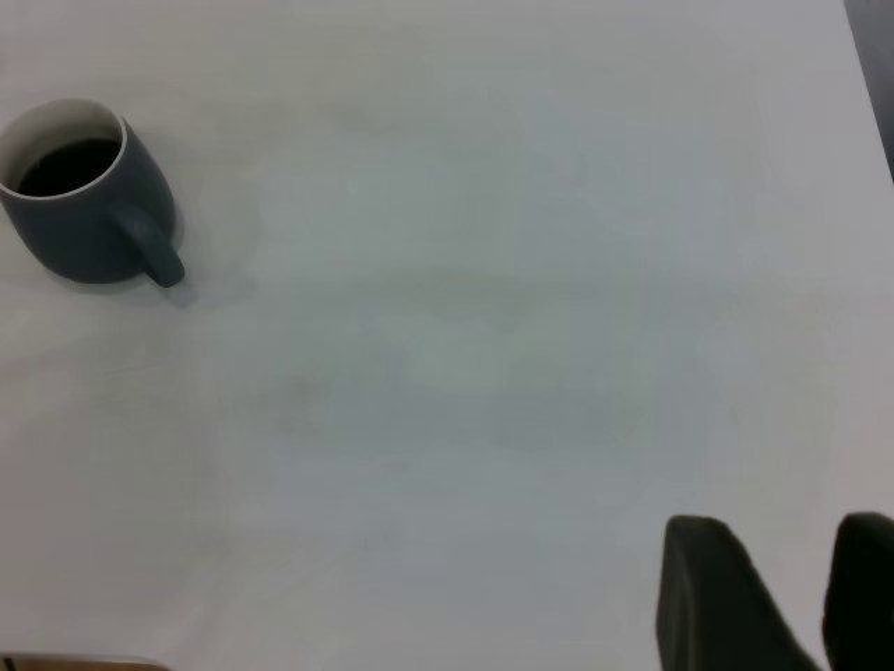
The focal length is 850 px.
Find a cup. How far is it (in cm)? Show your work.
Position in the image: (88, 211)
Endpoints: (92, 102), (92, 283)
Span in pixels = 283 - 102 = 181 px
Actual span ≈ 11.3 cm
Depth = focal length × actual span / span in pixels = 850 × 11.3 / 181 = 53.1 cm
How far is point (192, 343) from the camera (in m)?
0.535
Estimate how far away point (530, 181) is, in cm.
60.1
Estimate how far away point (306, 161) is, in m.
0.608
